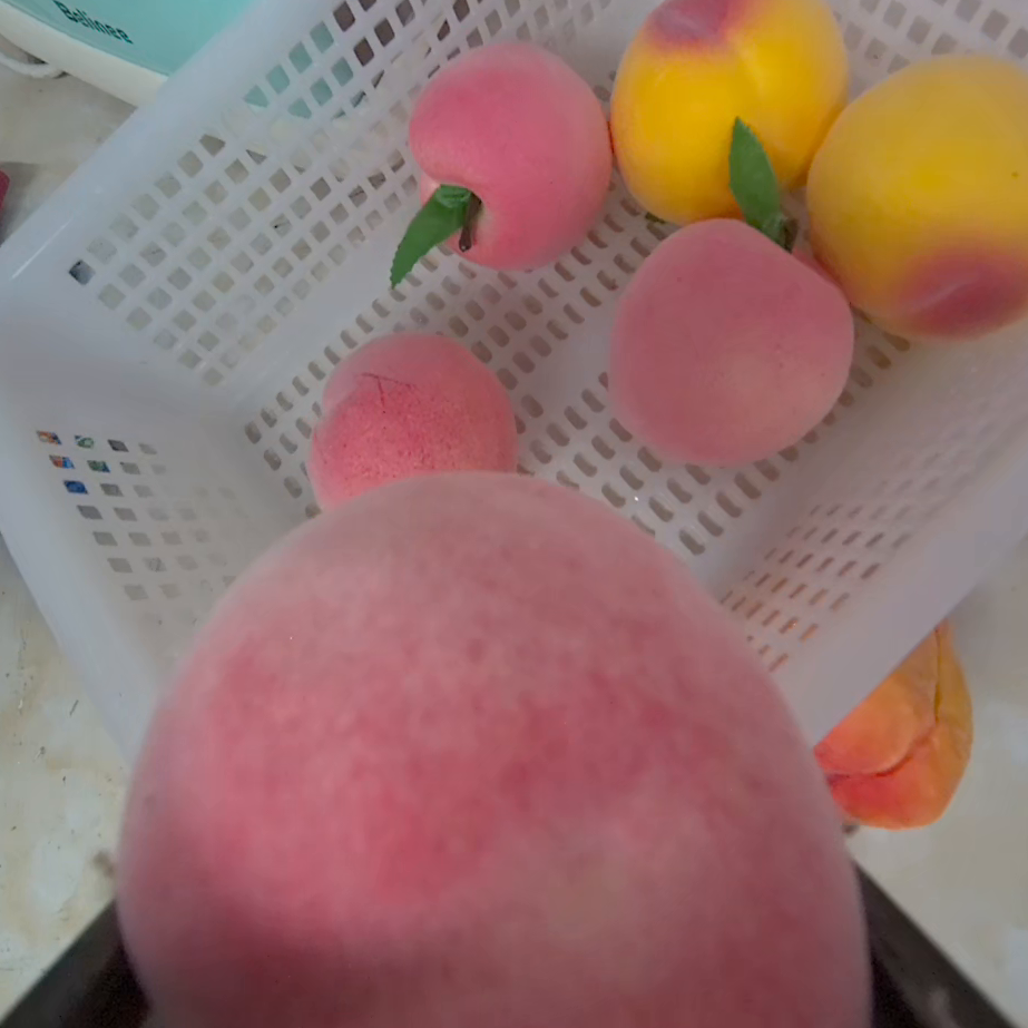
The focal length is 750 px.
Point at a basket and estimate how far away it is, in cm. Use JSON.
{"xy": [159, 322], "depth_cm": 29.2}
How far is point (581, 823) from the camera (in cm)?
6.2
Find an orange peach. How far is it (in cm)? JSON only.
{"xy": [894, 753], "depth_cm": 20.5}
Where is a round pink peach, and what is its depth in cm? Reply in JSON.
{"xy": [508, 131], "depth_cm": 25.6}
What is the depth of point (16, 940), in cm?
30.2
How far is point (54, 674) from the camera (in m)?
0.327
